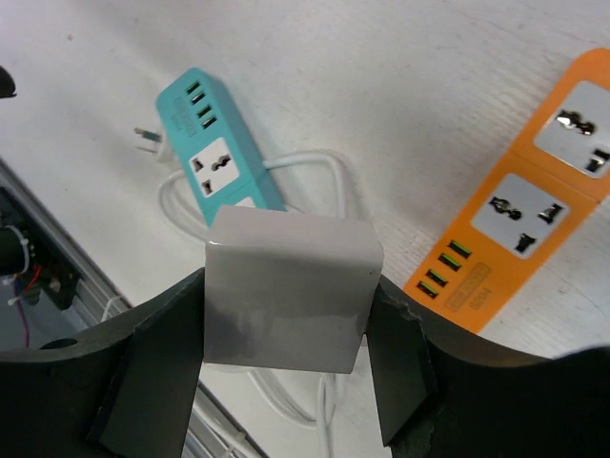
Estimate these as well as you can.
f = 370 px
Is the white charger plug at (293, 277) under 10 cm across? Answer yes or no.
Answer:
yes
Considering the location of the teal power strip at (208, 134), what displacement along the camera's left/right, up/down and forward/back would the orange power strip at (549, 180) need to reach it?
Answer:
left: 19.1 cm, up: 4.7 cm and forward: 9.1 cm
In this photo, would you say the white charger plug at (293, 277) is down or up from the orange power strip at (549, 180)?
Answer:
down
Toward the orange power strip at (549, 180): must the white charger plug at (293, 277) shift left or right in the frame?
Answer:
right
